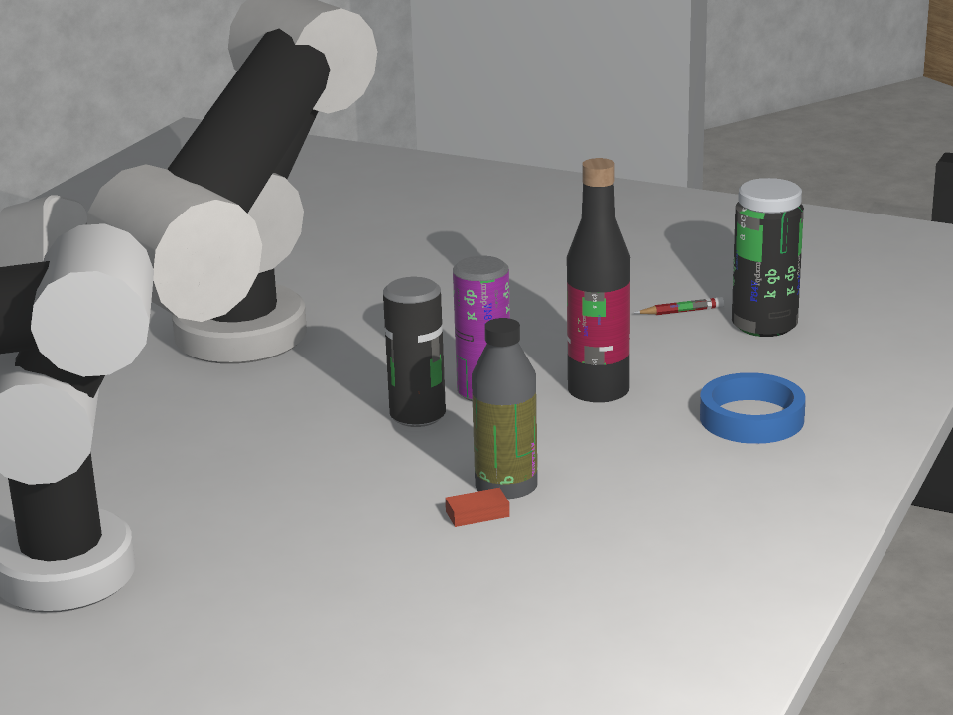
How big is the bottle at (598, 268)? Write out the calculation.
Real span: about 23.7 cm
Opposite edges: (598, 158), (598, 402)
Span in pixels = 402 - 158 = 244 px
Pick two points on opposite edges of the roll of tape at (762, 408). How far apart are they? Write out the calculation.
Real span: about 9.5 cm
Opposite edges: (700, 408), (804, 408)
Span in pixels = 804 - 700 = 104 px
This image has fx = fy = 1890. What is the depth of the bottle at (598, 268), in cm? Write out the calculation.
Distance from the camera = focal length * real span / span in pixels = 1890 * 23.7 / 244 = 183.6 cm
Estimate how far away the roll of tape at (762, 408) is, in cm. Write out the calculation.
Distance from the camera = focal length * real span / span in pixels = 1890 * 9.5 / 104 = 172.6 cm
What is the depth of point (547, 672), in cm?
141.3
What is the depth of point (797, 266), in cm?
189.9
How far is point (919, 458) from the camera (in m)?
1.689
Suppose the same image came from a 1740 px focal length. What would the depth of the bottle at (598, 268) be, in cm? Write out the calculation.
Distance from the camera = focal length * real span / span in pixels = 1740 * 23.7 / 244 = 169.0 cm
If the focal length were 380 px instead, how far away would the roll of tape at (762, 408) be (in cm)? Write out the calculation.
Distance from the camera = focal length * real span / span in pixels = 380 * 9.5 / 104 = 34.7 cm
